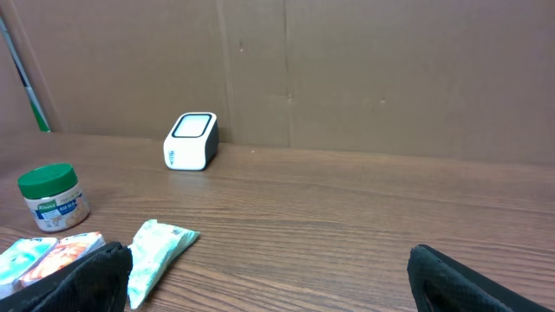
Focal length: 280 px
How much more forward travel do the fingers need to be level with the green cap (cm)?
Around 26.2 cm.
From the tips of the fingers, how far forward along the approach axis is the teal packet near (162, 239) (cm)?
Around 20.0 cm.
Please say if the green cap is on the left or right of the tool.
Left.
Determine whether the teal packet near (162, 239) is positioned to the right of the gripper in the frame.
No.
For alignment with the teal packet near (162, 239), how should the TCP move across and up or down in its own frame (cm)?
Left 14.1 cm, down 16.9 cm.
